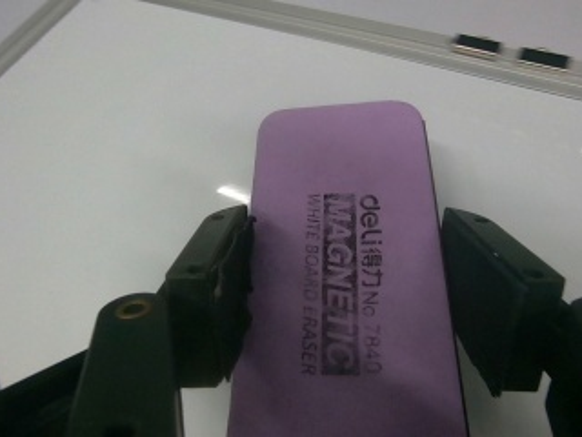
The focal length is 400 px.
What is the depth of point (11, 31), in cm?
22.9
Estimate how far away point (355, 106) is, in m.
0.10
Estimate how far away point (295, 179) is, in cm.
9.7
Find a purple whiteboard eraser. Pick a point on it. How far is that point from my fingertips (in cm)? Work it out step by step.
Where the fingertips would meet: at (336, 241), depth ≈ 11.2 cm
Purple whiteboard eraser: at (346, 372), depth ≈ 7.7 cm
Forward = object depth - fingertip depth = 7.7 - 11.2 = -3.5 cm
Right of the fingertips ≈ -0.1 cm
Down from the fingertips ≈ 2.4 cm
Distance = √(forward² + right² + down²) = √((-3.5)² + (-0.1)² + 2.4²) = 4.2 cm
